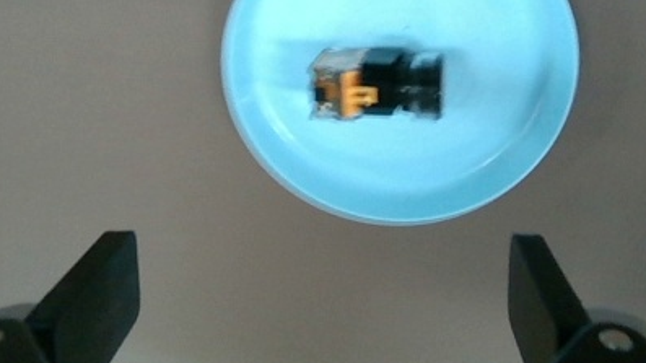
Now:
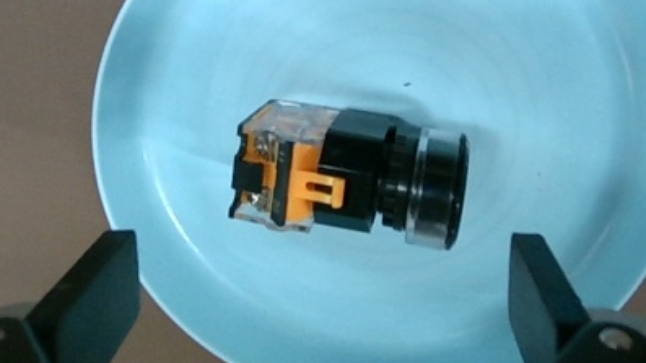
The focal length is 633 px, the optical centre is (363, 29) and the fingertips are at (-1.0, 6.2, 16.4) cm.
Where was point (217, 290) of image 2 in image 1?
[310, 163]
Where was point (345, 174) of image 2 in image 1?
[376, 85]
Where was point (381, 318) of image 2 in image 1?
[406, 168]
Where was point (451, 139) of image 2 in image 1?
[432, 58]
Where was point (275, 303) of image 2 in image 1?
[345, 168]
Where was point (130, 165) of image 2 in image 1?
[249, 100]
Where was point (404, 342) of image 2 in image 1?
[424, 183]
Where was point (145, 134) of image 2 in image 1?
[255, 81]
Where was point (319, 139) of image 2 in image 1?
[358, 67]
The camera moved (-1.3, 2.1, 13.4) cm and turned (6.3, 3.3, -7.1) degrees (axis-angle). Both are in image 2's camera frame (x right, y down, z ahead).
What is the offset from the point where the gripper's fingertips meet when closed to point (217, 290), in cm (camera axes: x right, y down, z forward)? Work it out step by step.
Same point in image 1: (310, 163)
Lens distortion: small
Corrected for the turn = (310, 163) rotated by (-6.3, -3.3, 7.1) degrees = (250, 229)
Disparity in y = 229 - 290 = -61 px
Pixels from centre = 229 - 29 = 200 px
Depth = (focal length · move down - pixels from centre · move ahead) / disparity = (633 · 2.1 - 200 · 13.4) / (-61) = (1329.3 - 2680) / (-61) = -1350.7 / (-61) = 22.1 cm
Right of the camera = (x - centre x) · depth / focal length = (217 - 363) · 22.1 / 633 = -5.1 cm
Down from the camera = (y - centre y) · depth / focal length = (290 - 29) · 22.1 / 633 = 9.1 cm
From the fingertips = (right, down, depth) - fingertips = (-5.1, 9.1, 22.1) - (-1.0, 6.2, 16.4) = (-4.1, 2.9, 5.7) cm
Between the fingers? no
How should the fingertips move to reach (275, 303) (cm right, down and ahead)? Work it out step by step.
Same point in image 1: (345, 168)
Lens distortion: small
Corrected for the turn = (345, 168) rotated by (-6.3, -3.3, 7.1) degrees = (285, 238)
Disparity in y = 238 - 303 = -65 px
Pixels from centre = 238 - 29 = 209 px
Depth = (focal length · move down - pixels from centre · move ahead) / disparity = (633 · 2.1 - 209 · 13.4) / (-65) = (1329.3 - 2800.6) / (-65) = -1471.3 / (-65) = 22.6 cm
Right of the camera = (x - centre x) · depth / focal length = (275 - 363) · 22.6 / 633 = -3.1 cm
Down from the camera = (y - centre y) · depth / focal length = (303 - 29) · 22.6 / 633 = 9.8 cm
From the fingertips = (right, down, depth) - fingertips = (-3.1, 9.8, 22.6) - (-1.0, 6.2, 16.4) = (-2.1, 3.6, 6.2) cm
Between the fingers? no
